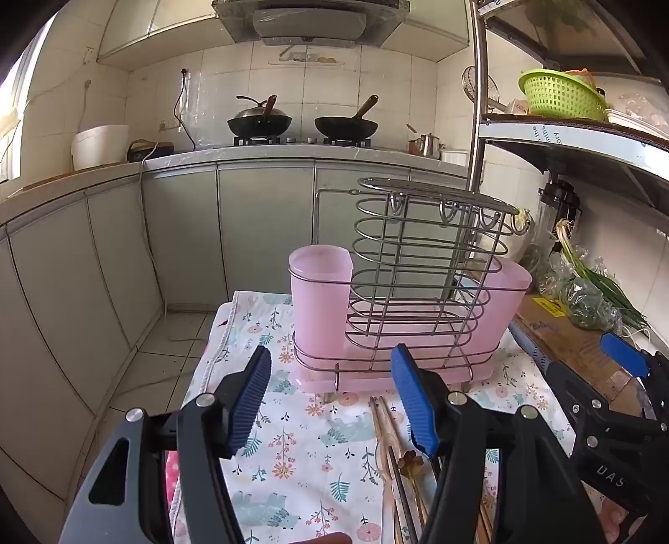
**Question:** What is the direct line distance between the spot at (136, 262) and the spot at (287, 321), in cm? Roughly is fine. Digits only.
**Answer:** 92

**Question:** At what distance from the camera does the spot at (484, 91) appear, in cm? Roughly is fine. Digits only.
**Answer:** 43

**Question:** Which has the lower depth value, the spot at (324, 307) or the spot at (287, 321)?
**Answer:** spot at (324, 307)

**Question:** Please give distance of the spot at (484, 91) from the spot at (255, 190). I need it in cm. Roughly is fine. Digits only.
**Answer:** 87

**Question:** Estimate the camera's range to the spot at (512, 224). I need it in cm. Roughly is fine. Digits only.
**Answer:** 48

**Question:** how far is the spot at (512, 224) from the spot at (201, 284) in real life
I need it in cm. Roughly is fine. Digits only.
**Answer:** 122

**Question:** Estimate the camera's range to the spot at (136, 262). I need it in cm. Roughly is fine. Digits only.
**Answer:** 88

